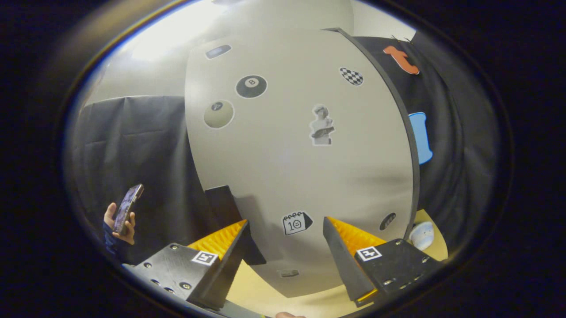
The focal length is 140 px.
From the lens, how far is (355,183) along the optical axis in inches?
6.69

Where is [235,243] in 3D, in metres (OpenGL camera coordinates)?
(-0.041, -0.071, -0.094)

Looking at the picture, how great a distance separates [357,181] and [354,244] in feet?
0.34

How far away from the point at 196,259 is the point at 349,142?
0.20 metres

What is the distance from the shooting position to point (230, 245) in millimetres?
89

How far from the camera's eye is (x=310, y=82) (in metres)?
0.16

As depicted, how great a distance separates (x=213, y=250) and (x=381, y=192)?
0.709 ft

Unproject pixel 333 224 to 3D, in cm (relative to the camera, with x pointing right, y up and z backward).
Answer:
(4.4, -6.6, -12.3)

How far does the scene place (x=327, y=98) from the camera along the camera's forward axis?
16.5 centimetres

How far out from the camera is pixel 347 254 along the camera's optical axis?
75 millimetres

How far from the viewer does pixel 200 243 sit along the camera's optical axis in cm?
8.3

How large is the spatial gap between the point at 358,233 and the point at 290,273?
5.83 inches

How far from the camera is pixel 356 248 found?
0.261ft

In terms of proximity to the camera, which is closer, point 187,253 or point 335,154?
point 187,253

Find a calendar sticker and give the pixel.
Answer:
[295,223]

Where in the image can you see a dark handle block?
[219,199]

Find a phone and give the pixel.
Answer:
(127, 208)

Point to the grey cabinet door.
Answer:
(283, 150)

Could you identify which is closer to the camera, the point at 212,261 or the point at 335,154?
the point at 212,261

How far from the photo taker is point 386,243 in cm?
6.9

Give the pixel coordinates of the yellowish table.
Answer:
[265, 293]
